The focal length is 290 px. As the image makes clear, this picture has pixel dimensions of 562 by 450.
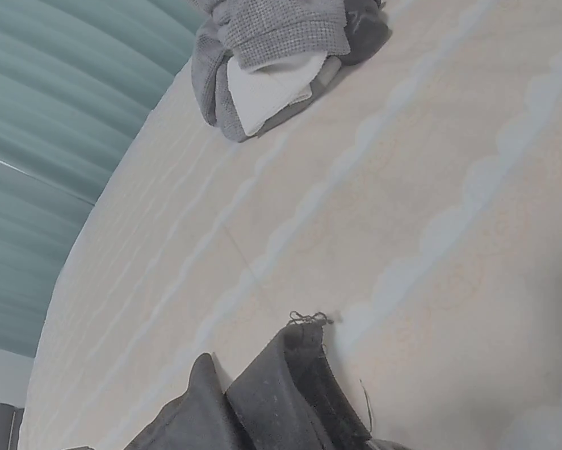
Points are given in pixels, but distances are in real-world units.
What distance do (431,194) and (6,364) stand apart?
9.518ft

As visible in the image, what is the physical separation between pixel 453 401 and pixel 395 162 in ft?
0.38

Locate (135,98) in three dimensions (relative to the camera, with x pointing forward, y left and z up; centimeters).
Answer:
(123.0, 62.3, 60.7)

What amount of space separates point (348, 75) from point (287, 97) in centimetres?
5.0

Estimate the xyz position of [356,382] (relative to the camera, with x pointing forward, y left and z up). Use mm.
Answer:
(110, -34, -62)

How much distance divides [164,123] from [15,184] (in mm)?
1152

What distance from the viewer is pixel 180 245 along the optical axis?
0.28 metres

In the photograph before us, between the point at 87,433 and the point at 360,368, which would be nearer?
the point at 360,368

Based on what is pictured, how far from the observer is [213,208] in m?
0.27

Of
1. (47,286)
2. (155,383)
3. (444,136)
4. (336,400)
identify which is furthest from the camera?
(47,286)

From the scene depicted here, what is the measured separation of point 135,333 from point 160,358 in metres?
0.07

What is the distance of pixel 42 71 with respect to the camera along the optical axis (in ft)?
3.29

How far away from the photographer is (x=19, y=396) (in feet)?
4.82

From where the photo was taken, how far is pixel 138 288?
1.027 feet

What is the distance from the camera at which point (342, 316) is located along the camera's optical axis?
0.13m

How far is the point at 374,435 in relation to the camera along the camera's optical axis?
0.305 feet

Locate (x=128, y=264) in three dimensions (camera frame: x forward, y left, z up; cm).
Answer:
(38.5, 21.9, -5.0)

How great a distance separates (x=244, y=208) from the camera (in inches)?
9.14

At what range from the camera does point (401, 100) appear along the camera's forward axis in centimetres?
17.7

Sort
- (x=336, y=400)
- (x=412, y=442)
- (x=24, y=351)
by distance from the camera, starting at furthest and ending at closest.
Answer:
(x=24, y=351)
(x=336, y=400)
(x=412, y=442)

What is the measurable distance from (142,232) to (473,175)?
39.3 cm

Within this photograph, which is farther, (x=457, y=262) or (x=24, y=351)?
(x=24, y=351)

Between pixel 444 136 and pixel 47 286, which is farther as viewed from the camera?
pixel 47 286
